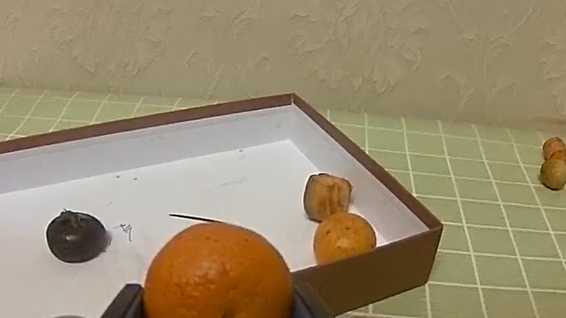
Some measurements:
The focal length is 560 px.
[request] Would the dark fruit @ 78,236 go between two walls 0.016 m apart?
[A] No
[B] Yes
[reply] A
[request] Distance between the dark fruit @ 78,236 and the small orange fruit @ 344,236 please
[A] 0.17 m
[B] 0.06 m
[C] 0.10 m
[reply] A
